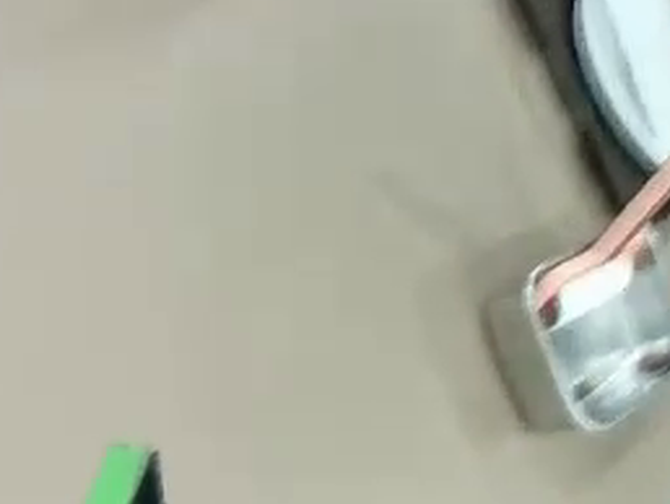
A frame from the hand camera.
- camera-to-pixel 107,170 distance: 53.6cm
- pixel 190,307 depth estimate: 54.2cm
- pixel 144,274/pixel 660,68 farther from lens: Pixel 660,68
